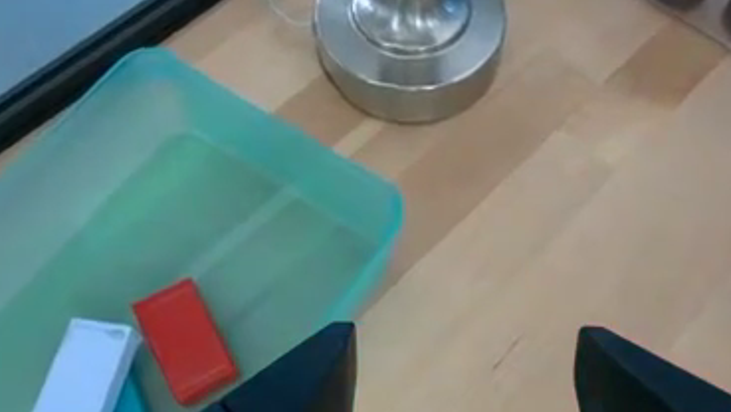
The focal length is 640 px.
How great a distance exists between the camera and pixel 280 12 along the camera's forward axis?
1.541 feet

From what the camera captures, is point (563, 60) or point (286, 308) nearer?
point (286, 308)

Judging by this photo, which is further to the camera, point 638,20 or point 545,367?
point 638,20

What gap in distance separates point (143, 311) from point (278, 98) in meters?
0.167

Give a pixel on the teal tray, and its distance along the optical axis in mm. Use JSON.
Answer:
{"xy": [357, 224], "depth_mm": 390}

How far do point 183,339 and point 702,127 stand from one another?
356 millimetres

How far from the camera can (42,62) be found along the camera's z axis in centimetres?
152.0

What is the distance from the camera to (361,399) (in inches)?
13.65

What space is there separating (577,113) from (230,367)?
0.902ft

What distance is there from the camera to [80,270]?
383mm

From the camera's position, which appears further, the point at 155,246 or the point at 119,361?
the point at 155,246

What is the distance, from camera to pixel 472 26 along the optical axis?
16.41 inches

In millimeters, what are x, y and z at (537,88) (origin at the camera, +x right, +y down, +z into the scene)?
(119, -81, 439)

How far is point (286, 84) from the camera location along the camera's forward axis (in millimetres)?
443

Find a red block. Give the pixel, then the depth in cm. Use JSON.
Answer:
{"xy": [187, 339], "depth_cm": 34.5}

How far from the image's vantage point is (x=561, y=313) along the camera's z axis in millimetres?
365

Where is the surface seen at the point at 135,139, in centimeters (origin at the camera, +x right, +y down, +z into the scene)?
(-14.0, -4.0, 40.4)

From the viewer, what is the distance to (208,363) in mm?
340

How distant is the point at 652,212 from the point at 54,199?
1.173ft
